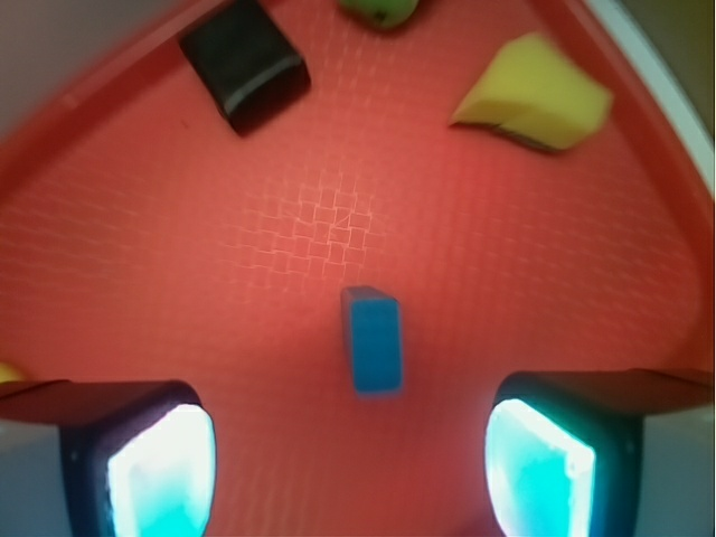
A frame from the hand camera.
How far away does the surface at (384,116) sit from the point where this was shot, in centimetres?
17.4cm
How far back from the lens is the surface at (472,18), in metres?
0.175m
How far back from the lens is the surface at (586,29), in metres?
0.169m
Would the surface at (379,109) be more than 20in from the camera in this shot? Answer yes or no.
No
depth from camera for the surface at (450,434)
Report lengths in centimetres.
17.9cm
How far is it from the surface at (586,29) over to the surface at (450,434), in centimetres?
21.4cm
